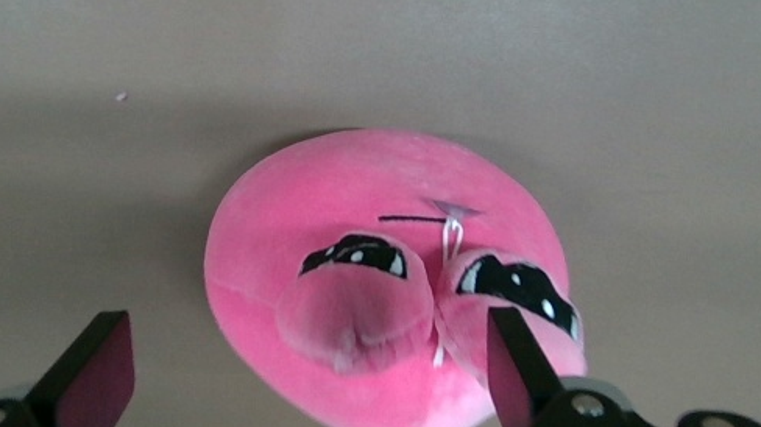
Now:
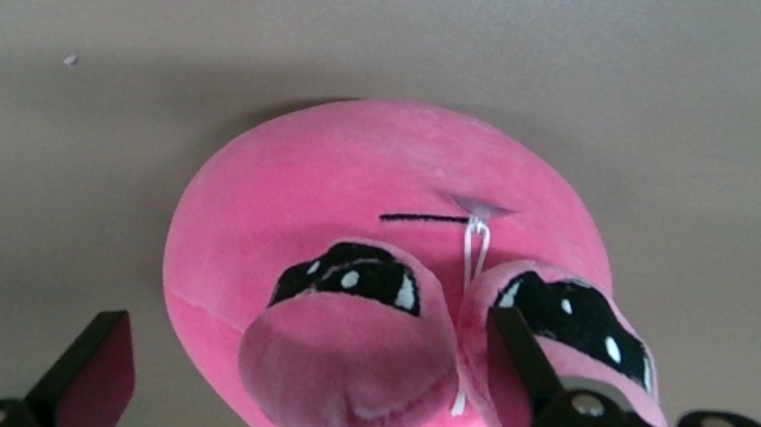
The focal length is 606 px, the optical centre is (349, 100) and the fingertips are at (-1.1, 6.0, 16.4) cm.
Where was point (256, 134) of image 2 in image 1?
[279, 157]
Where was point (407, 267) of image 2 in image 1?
[398, 249]
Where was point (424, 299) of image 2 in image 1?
[410, 269]
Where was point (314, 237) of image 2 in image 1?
[328, 233]
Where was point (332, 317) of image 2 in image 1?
[345, 279]
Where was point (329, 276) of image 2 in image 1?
[342, 255]
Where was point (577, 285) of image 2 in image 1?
[526, 266]
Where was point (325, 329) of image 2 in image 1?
[340, 287]
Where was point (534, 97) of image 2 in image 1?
[507, 126]
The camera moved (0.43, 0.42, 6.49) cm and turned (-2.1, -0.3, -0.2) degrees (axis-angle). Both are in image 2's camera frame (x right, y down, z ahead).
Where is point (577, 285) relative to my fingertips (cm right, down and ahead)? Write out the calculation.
In image 1: (526, 266)
Lens distortion: small
Without the rotation = (526, 266) rotated by (2.1, 0.3, 0.2) degrees = (527, 243)
Shift in x = 527 - 577 = -50 px
Pixels from centre = 527 - 349 = 178 px
Depth = (focal length · move right - pixels from centre · move ahead) / shift = (606 · 0.43 - 178 · 6.49) / (-50) = (260.58 - 1155.22) / (-50) = -894.64 / (-50) = 17.9 cm
Right of the camera = (x - centre x) · depth / focal length = (577 - 349) · 17.9 / 606 = 6.7 cm
Down from the camera = (y - centre y) · depth / focal length = (285 - 100) · 17.9 / 606 = 5.5 cm
From the fingertips = (right, down, depth) - fingertips = (6.7, 5.5, 17.9) - (-1.1, 6.0, 16.4) = (7.8, -0.5, 1.5) cm
Between the fingers? no
